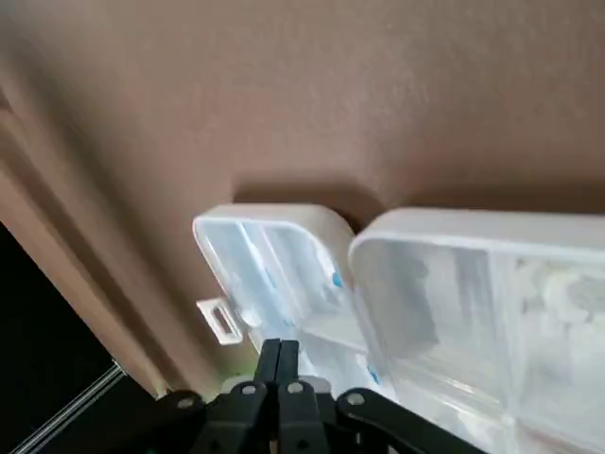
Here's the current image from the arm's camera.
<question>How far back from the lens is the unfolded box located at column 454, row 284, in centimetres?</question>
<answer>9.3 centimetres</answer>
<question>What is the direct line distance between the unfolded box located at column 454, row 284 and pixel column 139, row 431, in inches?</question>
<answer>3.4 inches</answer>
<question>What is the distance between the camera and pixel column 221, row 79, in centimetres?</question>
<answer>11.7 centimetres</answer>
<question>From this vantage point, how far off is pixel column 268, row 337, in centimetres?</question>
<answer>18.2 centimetres</answer>
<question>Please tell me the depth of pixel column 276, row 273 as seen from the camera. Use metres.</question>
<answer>0.154 metres</answer>
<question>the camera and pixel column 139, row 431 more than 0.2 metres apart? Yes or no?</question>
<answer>no</answer>
